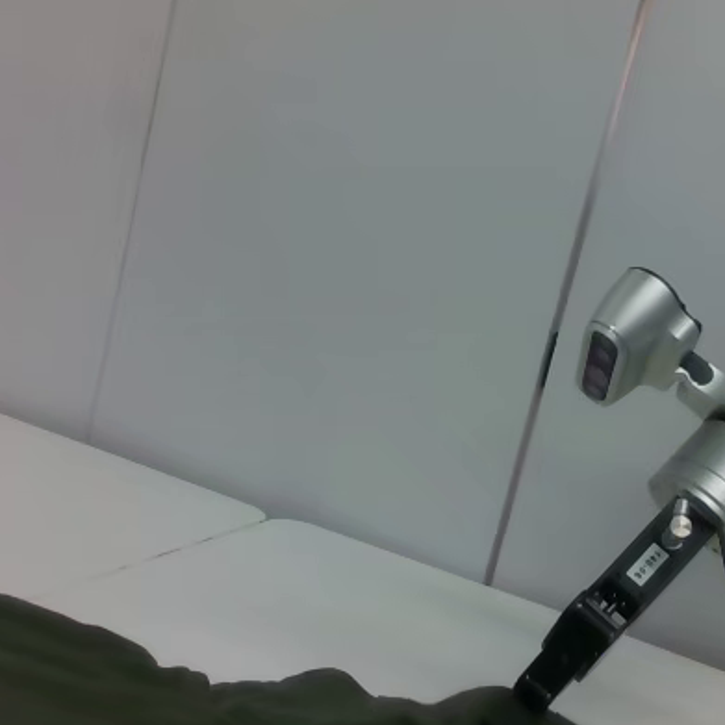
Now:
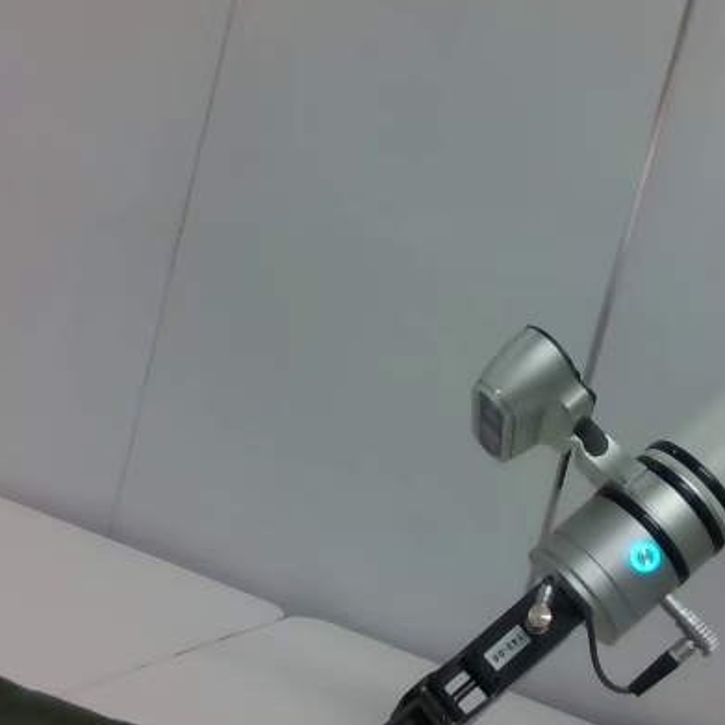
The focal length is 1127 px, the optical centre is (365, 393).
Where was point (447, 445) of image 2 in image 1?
[430, 345]
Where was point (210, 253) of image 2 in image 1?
[182, 149]
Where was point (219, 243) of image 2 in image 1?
[191, 139]
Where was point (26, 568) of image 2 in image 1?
[2, 474]
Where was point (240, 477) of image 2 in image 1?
[218, 381]
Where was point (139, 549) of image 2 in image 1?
[119, 456]
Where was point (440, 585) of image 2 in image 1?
[423, 485]
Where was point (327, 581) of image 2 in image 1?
[309, 484]
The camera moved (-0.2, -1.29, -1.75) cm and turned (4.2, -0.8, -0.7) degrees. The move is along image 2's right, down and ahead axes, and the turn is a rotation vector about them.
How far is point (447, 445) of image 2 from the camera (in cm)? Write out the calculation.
In image 1: (430, 345)
Lens distortion: small
With the camera's turn undone = (430, 345) rotated by (-4.2, 0.8, 0.7) degrees = (446, 429)
Disparity in y = 429 − 445 = -16 px
Pixels from centre = 429 − 393 = 36 px
Depth = (focal length × move down − pixels from centre × move ahead) ÷ disparity = (1127 × (-1.29) − 36 × (-1.75)) ÷ (-16) = (-1453.83 − (-63)) ÷ (-16) = -1390.83 ÷ (-16) = 86.9 cm
